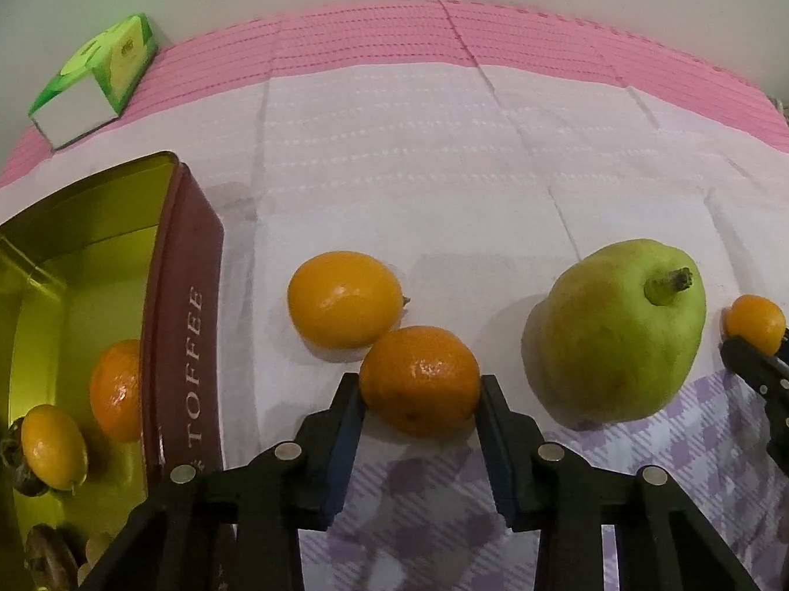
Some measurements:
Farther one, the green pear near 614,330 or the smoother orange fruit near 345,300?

The smoother orange fruit

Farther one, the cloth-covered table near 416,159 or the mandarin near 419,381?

The cloth-covered table

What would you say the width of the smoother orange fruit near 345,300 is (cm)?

3.9 cm

